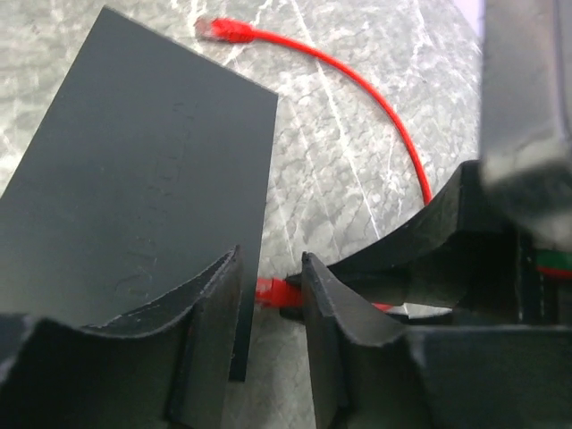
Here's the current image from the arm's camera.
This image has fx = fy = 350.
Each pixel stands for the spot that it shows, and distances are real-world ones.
The spot at (266, 73) lies at a distance from the spot at (186, 360) of about 22.0 centimetres.
Of the spot at (96, 307) and the spot at (475, 191), the one farther from the camera is the spot at (96, 307).
The camera depth at the spot at (503, 252) is 9.1 centimetres.
The spot at (266, 73) is farther from the camera than the spot at (115, 175) by 10.5 centimetres.
The real-world distance between the spot at (503, 252) and the spot at (45, 207) is approximately 15.2 centimetres.
From the spot at (115, 175) to the spot at (475, 191) it is 13.2 centimetres.
The camera is separated from the spot at (186, 360) by 7.6 centimetres.
The camera depth at the spot at (45, 207) is 12.9 centimetres.
